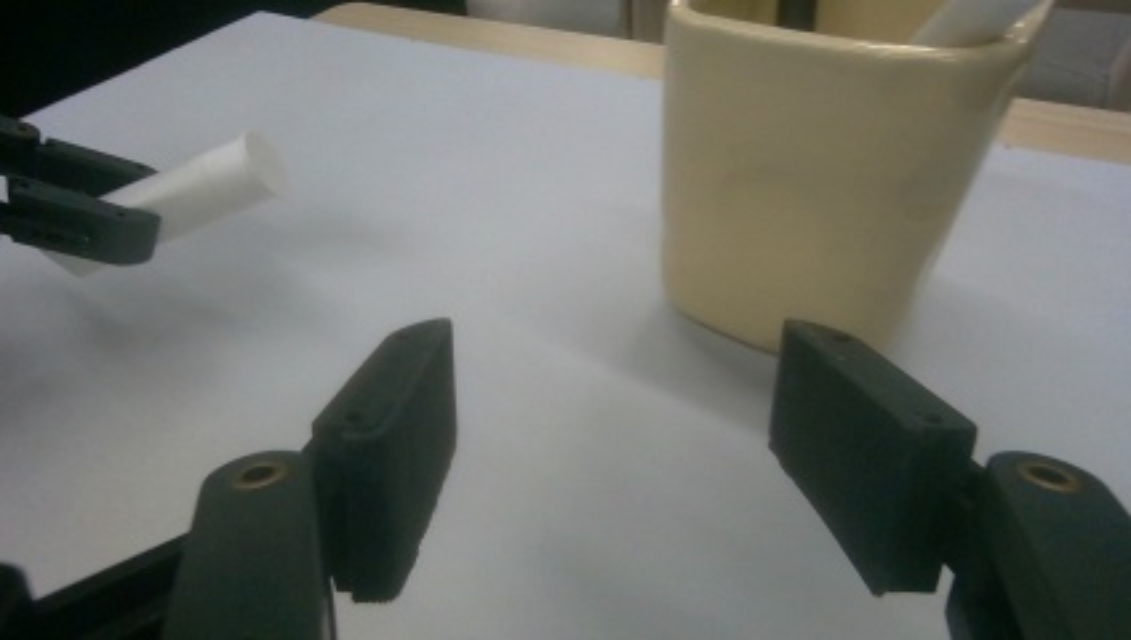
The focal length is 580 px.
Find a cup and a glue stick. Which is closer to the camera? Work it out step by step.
Cup: at (828, 174), depth ≈ 14.5 cm
Glue stick: at (201, 188), depth ≈ 21.4 cm
Comparison: 14.5 < 21.4
Closer to the camera: cup
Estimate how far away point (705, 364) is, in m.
0.21
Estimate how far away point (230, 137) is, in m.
0.37
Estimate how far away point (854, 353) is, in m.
0.09
